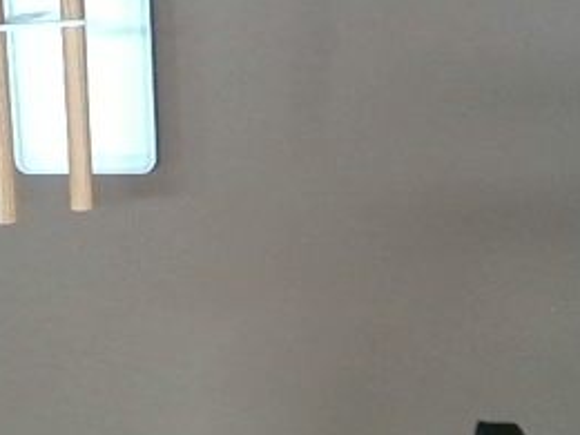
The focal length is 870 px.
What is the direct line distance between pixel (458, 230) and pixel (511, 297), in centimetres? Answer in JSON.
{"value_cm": 6.8}
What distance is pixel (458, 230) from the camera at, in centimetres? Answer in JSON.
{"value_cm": 66.2}
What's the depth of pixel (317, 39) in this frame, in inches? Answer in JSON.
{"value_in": 24.6}
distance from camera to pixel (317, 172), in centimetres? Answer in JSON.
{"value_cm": 65.2}
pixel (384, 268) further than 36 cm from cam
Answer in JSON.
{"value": true}
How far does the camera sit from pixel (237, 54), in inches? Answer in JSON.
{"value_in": 24.8}
